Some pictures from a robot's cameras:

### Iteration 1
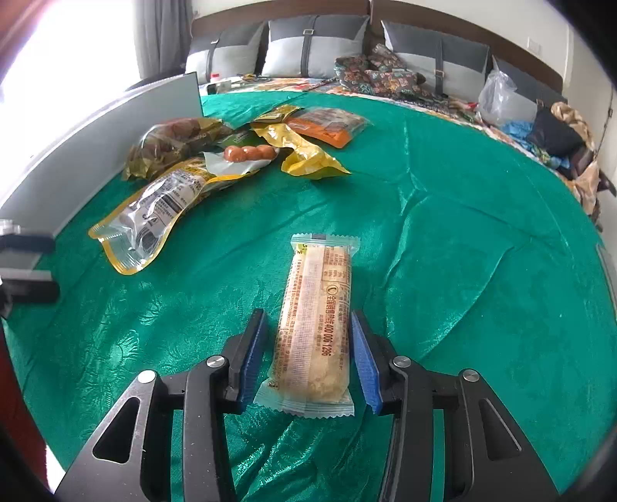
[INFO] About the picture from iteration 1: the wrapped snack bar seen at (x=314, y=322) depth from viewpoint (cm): 11
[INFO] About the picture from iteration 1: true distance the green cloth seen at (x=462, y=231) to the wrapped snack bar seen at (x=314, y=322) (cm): 15

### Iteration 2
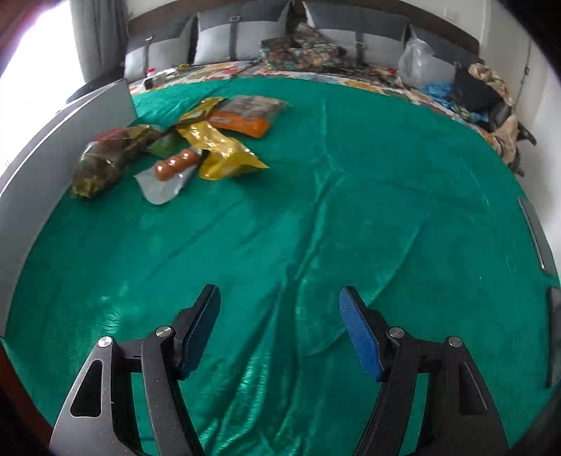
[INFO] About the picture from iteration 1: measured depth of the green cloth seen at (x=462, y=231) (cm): 17
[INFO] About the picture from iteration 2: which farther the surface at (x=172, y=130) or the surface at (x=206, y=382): surface at (x=172, y=130)
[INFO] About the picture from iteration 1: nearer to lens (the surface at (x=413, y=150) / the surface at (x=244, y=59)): surface at (x=413, y=150)
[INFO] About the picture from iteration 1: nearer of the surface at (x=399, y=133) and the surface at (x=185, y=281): surface at (x=185, y=281)
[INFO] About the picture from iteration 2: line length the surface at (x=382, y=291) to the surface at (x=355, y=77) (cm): 90
